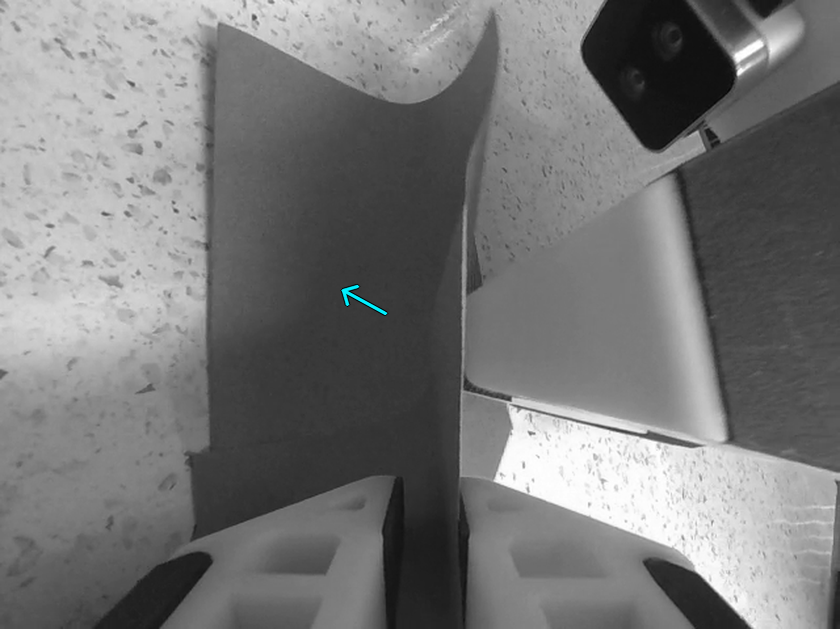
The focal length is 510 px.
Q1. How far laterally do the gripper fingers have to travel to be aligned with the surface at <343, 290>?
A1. left: 2.1 cm

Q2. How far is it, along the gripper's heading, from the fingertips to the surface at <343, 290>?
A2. 4.9 cm

